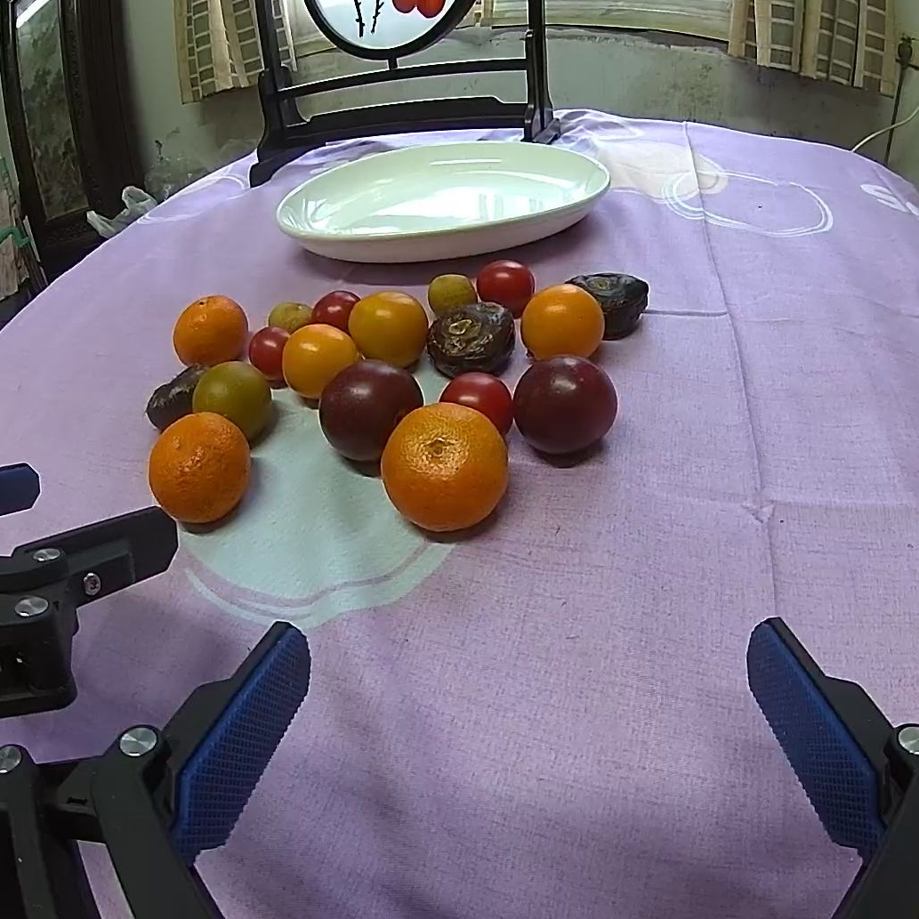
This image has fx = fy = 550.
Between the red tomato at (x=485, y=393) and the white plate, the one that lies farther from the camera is the white plate.
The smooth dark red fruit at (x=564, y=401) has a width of 3.8 centimetres.
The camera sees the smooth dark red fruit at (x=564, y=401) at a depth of 19.3 centimetres.
